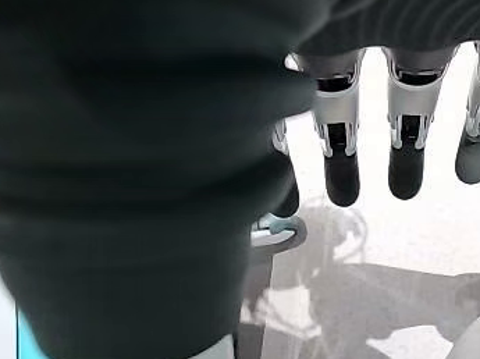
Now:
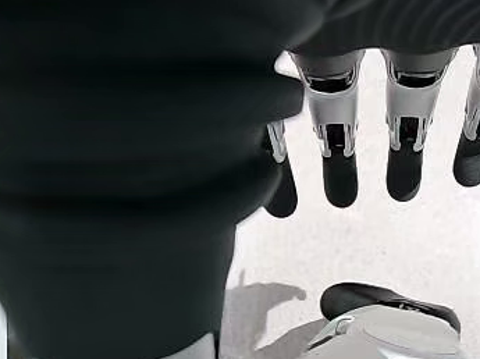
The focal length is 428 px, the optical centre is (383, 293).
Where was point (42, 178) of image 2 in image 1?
on the gripper
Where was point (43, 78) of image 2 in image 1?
on the gripper
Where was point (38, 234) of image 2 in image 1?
on the gripper
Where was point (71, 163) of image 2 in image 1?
on the gripper
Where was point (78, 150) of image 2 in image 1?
on the gripper
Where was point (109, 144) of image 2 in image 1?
on the gripper
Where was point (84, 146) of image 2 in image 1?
on the gripper
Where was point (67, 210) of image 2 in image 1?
on the gripper
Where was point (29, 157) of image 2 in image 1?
on the gripper
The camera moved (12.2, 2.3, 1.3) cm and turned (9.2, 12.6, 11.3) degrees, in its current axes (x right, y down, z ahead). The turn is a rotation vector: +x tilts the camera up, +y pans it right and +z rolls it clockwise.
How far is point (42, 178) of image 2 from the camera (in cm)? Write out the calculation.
Same point in image 1: it moves with the camera, so can't triangulate
Estimated depth ≈ 4.5 cm
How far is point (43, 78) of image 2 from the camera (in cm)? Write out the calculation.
Same point in image 1: it moves with the camera, so can't triangulate
Estimated depth ≈ 4.0 cm
